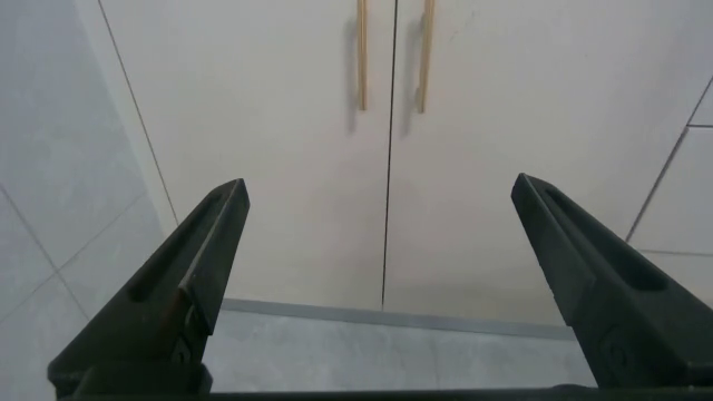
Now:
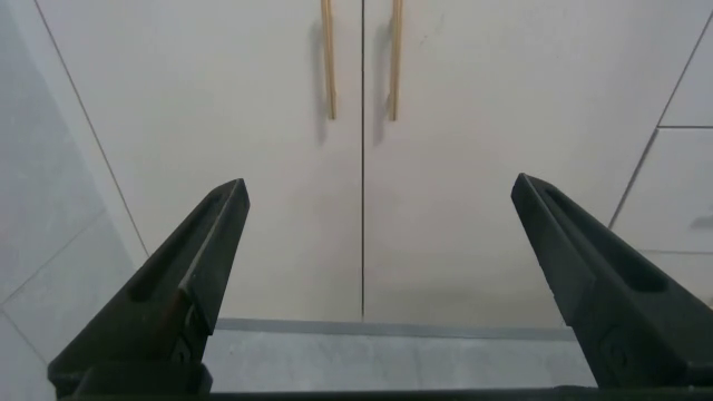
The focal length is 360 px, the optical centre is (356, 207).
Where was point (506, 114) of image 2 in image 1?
[532, 110]
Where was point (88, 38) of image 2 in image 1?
[140, 30]
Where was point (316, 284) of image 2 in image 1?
[339, 272]
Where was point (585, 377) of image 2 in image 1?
hidden
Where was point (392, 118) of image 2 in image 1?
[420, 111]
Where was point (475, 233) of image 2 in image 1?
[496, 227]
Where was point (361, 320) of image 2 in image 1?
[381, 308]
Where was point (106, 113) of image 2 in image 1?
[152, 100]
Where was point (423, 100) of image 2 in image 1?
[451, 95]
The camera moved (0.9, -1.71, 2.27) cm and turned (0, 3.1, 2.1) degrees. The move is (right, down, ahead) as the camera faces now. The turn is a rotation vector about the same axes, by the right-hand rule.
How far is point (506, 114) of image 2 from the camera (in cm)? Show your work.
Match in image 1: (532, 110)
Lens distortion: small
Corrected for the turn = (532, 110) rotated by (0, -3.1, -2.1) degrees = (505, 106)
Parallax in y = 106 - 114 = -8 px, too small to triangulate
Depth ~ 49.1 cm
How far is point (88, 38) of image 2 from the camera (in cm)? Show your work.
Match in image 1: (140, 30)
Lens distortion: too large to triangulate
Depth ~ 45.1 cm
